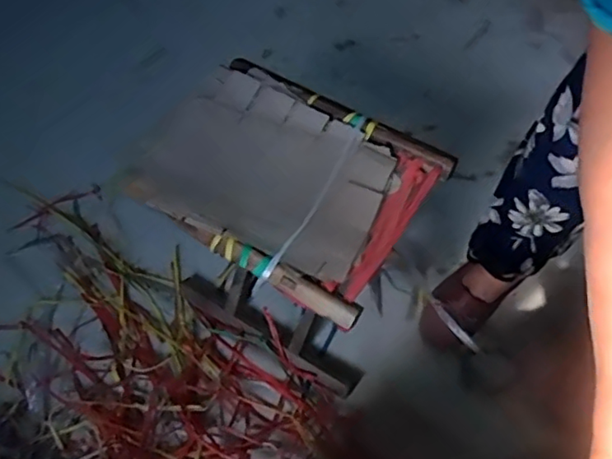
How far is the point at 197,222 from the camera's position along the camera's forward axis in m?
0.625

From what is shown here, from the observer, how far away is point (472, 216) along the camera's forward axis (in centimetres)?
97.5

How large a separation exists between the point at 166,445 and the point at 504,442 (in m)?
0.481

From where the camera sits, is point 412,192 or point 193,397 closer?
point 412,192

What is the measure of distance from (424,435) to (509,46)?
778 millimetres

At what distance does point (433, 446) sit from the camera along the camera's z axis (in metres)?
0.845

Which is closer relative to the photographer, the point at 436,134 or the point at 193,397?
the point at 193,397

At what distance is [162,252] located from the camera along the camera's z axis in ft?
3.163

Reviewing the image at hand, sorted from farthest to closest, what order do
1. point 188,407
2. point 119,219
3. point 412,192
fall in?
point 119,219 > point 188,407 > point 412,192

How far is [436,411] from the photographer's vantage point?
86.3cm

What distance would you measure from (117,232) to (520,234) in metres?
0.646

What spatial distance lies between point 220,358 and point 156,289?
0.516ft

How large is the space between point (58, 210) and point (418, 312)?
640 millimetres

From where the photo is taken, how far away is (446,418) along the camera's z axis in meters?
0.860

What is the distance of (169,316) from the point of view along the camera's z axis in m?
0.907

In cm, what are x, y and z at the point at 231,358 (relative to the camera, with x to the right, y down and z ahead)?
(-11.3, 19.5, 87.1)

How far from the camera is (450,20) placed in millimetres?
1207

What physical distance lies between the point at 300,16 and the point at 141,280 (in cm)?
67.2

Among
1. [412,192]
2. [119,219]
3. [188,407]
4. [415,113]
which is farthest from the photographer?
[415,113]

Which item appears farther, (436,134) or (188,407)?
(436,134)

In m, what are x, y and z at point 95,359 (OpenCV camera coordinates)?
(-0.316, 0.197, 0.865)

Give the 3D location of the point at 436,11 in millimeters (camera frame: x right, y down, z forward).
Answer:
(275, -460, 1220)

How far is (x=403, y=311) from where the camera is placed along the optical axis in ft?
2.953
